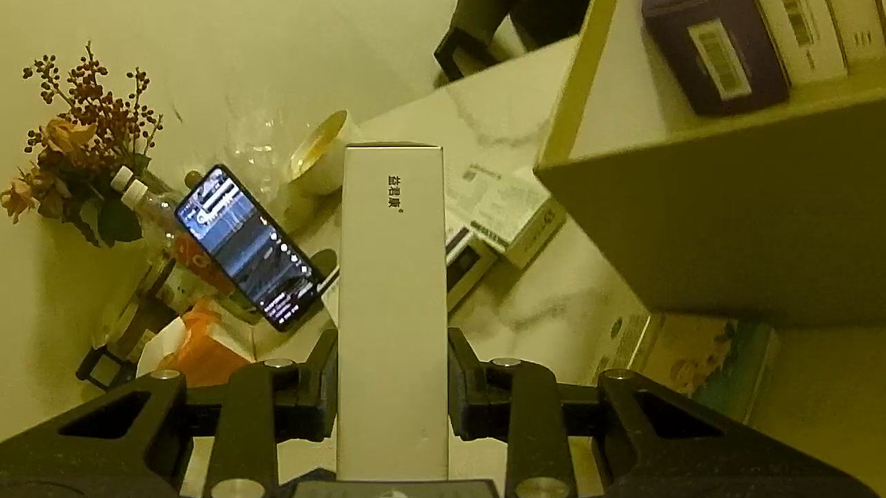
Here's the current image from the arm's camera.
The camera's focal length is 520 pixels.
- Horizontally in the image, is the phone on the left or the right of the purple box at (x=701, y=12)?
- left
- Image-space vertical direction needed to move the purple box at (x=701, y=12) onto the phone: up or down?
- down
- Relative to where the phone is, is the purple box at (x=701, y=12) farther from the lens or closer to it?
- closer
